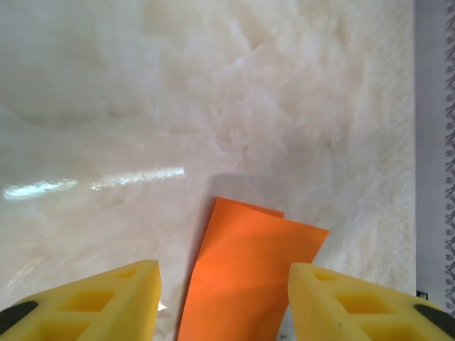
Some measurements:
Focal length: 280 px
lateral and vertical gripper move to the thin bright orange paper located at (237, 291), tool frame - 9 millimeters to the right; 86 millimeters down.
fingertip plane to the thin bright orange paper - 68 millimeters.
